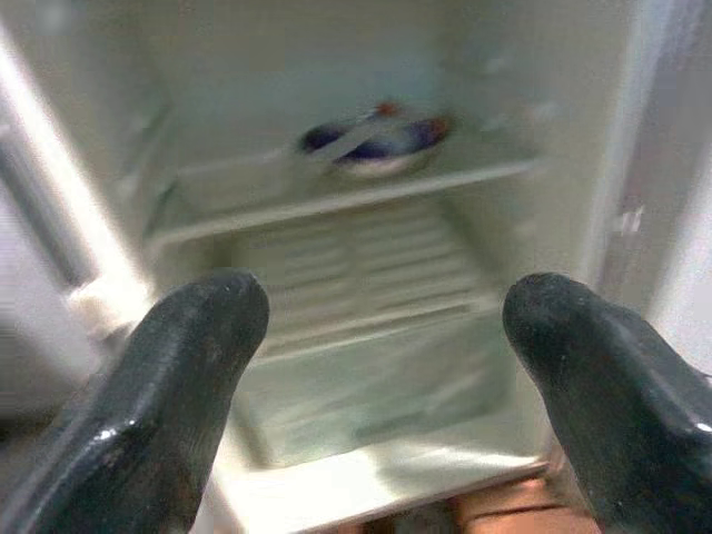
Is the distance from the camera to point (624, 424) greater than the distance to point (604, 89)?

no

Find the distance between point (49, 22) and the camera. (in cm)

30.8 centimetres

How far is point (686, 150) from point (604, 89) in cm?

8.4 centimetres

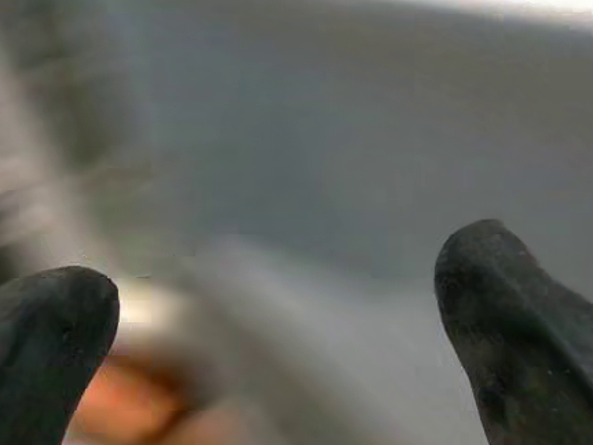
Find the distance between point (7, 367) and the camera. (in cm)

6.3 centimetres

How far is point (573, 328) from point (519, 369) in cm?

1.1 centimetres

